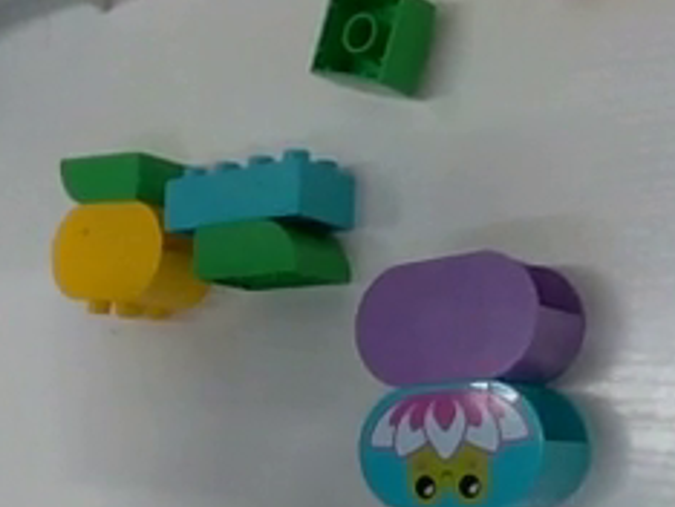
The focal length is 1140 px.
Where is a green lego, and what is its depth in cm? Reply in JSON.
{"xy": [376, 30], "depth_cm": 37.5}
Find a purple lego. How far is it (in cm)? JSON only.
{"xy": [465, 318], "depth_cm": 33.4}
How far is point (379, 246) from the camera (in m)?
0.393
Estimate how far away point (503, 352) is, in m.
0.325
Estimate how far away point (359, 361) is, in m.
0.396
